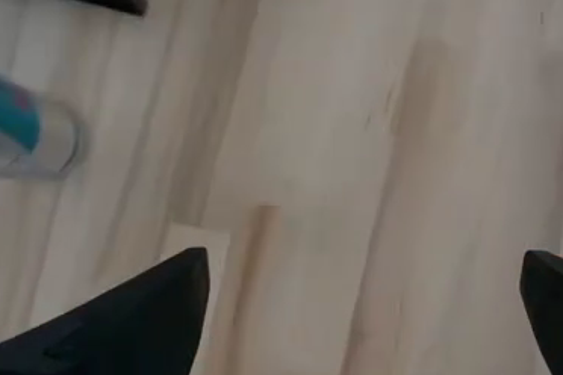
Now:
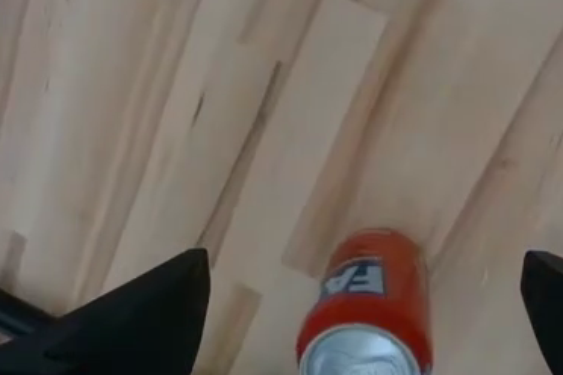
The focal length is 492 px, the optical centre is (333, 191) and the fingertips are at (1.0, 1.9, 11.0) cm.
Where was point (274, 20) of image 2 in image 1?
[124, 257]
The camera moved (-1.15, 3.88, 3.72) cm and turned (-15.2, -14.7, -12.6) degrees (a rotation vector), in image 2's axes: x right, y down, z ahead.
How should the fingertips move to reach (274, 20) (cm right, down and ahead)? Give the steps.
Match in image 1: (124, 257)
Lens distortion: small
Corrected for the turn = (124, 257) rotated by (15.2, 14.7, 12.6) degrees = (265, 95)
Disparity in y = 95 - 20 = 75 px
Pixels from centre = 95 - 191 = -96 px
Depth = (focal length · move down - pixels from centre · move ahead) / disparity = (492 · 3.88 - (-96) · 3.72) / 75 = (1908.96 - (-357.12)) / 75 = 2266.08 / 75 = 30.2 cm
Right of the camera = (x - centre x) · depth / focal length = (274 - 333) · 30.2 / 492 = -3.6 cm
Down from the camera = (y - centre y) · depth / focal length = (20 - 191) · 30.2 / 492 = -10.5 cm
From the fingertips = (right, down, depth) - fingertips = (-3.6, -10.5, 30.2) - (1.0, 1.9, 11.0) = (-4.6, -12.4, 19.2) cm
Between the fingers? no
